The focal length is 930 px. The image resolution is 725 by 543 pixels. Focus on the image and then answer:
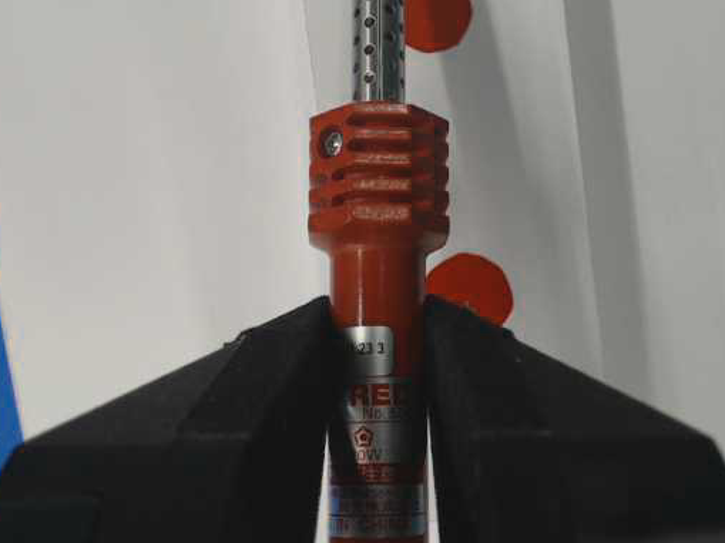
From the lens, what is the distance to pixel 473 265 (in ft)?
0.644

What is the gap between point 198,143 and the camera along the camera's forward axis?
0.731ft

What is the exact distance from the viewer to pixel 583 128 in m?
0.215

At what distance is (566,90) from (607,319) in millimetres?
56

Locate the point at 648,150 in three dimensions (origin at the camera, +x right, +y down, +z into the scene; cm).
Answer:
(6.7, -2.8, 21.5)

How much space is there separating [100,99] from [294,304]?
6.8 cm

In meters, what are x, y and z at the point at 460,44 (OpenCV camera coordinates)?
(0.021, -0.047, 0.194)

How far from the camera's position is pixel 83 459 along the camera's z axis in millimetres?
82

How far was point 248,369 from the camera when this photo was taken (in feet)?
0.355

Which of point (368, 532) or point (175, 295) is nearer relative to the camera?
point (368, 532)

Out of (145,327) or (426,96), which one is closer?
(426,96)

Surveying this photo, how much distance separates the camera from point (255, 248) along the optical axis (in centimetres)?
22.3

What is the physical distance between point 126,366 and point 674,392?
0.132 meters

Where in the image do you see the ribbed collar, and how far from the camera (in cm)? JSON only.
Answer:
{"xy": [376, 184], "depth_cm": 15.0}

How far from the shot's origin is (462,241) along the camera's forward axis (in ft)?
0.643

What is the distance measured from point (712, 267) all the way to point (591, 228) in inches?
1.17

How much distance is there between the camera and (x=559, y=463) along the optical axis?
80mm

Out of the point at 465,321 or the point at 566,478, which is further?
the point at 465,321
